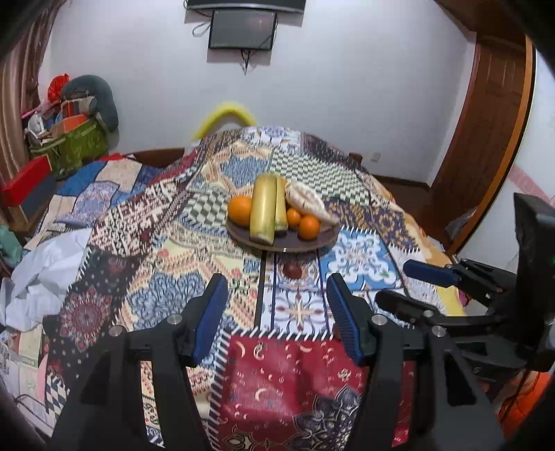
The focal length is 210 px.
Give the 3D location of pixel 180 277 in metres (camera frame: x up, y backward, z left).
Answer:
(-0.069, -0.251, 0.126)

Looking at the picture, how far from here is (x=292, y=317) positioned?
0.780ft

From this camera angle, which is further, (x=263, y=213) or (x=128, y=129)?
(x=128, y=129)

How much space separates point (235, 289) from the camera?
0.257 metres

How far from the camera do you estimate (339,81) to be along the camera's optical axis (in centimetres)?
122.9

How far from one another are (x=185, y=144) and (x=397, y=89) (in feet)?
5.640

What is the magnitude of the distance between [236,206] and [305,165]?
12.25 inches

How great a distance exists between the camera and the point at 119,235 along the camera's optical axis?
0.297 meters

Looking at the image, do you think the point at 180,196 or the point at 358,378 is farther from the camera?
the point at 180,196

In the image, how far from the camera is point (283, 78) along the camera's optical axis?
1189 mm

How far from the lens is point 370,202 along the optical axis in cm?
50.4

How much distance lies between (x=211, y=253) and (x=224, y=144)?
438mm

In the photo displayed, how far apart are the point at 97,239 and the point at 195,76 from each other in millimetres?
1291

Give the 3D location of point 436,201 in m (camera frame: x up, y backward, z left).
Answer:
(0.238, -1.777, -1.652)

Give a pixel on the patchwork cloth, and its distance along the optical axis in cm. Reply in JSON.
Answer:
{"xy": [173, 250], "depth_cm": 27.8}

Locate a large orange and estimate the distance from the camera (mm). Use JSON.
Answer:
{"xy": [239, 211], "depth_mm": 334}

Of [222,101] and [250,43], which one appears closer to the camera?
[250,43]

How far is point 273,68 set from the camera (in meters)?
1.126

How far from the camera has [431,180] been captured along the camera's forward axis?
1.893 meters
